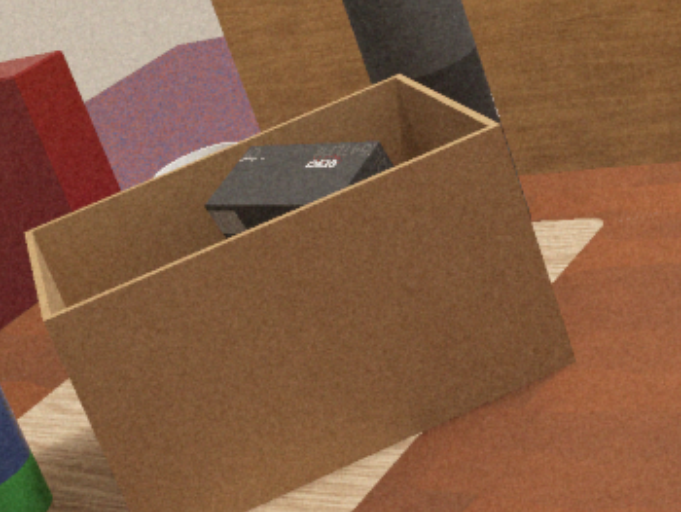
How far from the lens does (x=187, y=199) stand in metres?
1.023

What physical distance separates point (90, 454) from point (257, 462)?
0.679ft

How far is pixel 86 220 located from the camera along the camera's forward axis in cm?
100.7

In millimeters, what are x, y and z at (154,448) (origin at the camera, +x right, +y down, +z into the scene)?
(-114, 118, 859)

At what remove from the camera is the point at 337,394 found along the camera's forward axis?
0.882 meters

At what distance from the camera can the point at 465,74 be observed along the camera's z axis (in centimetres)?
108.6

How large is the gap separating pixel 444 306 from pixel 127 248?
262 millimetres

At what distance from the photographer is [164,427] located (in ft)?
2.810

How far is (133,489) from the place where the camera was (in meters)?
0.863

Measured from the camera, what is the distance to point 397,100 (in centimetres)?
104.5

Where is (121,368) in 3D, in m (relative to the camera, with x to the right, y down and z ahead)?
(-0.131, 0.068, 0.839)

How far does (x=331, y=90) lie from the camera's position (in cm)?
158.7

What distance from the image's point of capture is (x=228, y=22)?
1621 mm

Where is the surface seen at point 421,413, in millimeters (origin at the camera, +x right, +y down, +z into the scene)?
(51, 100, 901)

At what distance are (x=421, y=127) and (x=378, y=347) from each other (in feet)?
0.705
